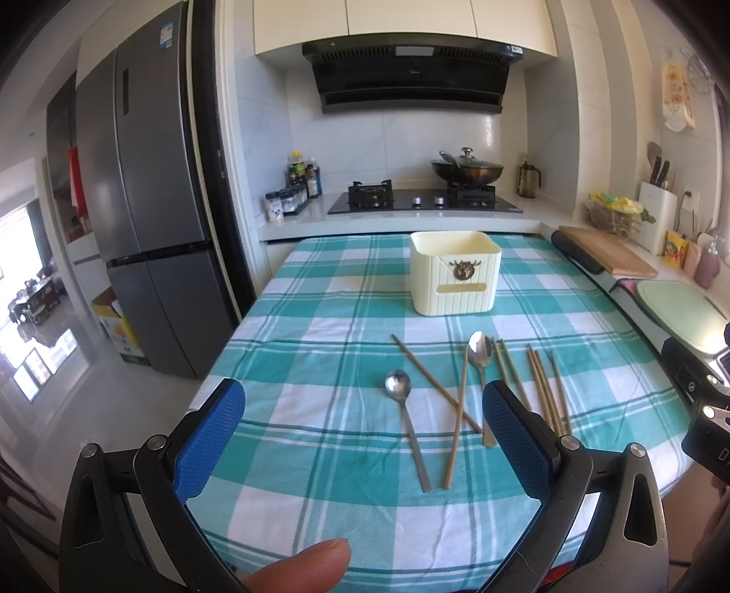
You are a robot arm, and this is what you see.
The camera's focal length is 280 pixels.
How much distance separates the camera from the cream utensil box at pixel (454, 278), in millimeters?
478 mm
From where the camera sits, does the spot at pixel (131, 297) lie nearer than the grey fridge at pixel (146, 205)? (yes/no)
no
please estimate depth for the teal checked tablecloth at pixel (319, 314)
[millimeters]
558 mm
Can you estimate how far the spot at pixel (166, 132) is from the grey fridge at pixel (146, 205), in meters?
0.32 m
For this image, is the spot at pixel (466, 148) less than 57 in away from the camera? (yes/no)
yes
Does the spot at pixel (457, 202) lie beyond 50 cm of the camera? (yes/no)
yes
